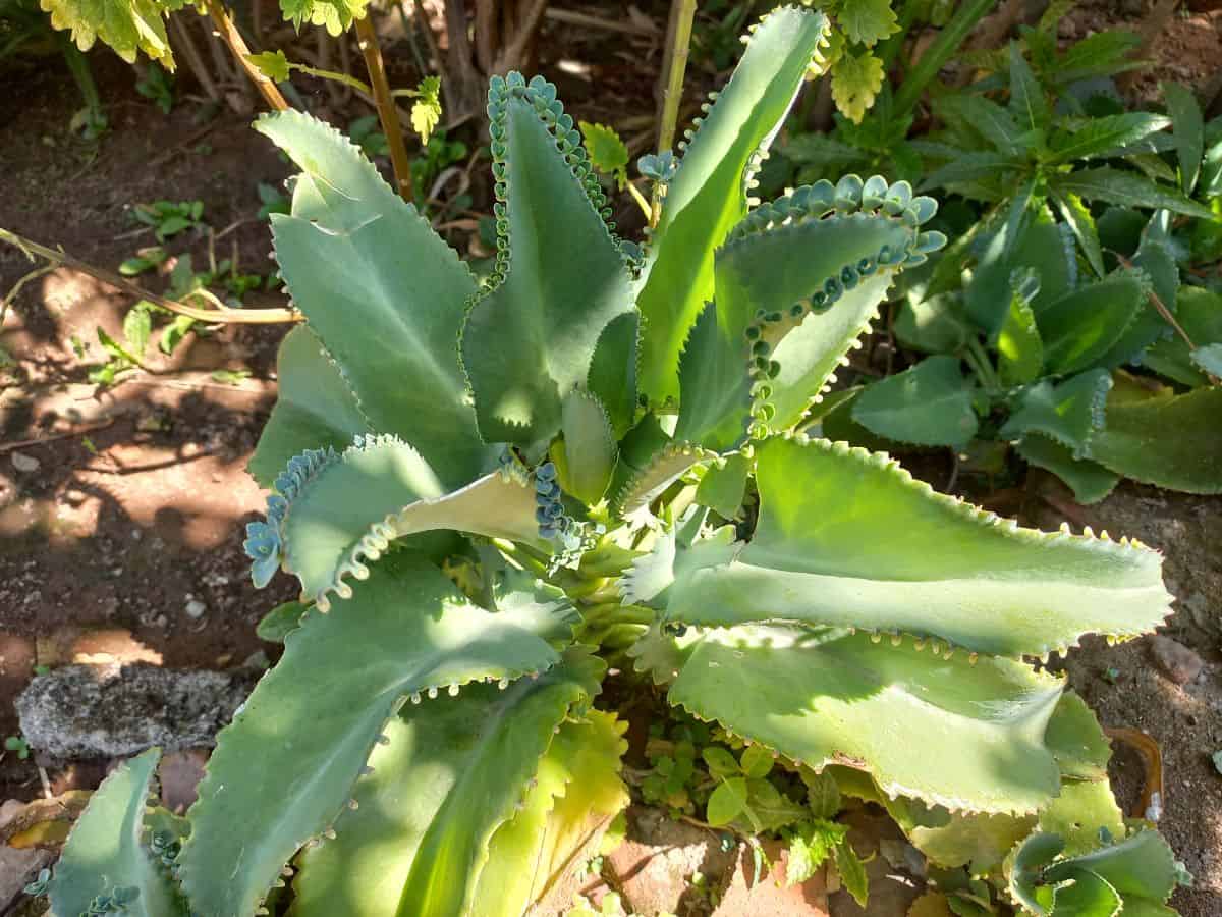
- Please report the distance between the lens and the thick fleshy leaf at (909, 563). Report lengths in centimetres. Leave out the unit.
= 42.8
- Can you tell if the spot at (345, 551) is closer to the camera than the gray rock at (126, 709)?
= Yep
- How far back from the lens is the dry plant stem at (384, 104)? Report lengths in centimetres. Leave out the unit.
= 60.2
- depth of the spot at (663, 649)
Report lengths in centimetres. Leave out the unit.
= 49.9
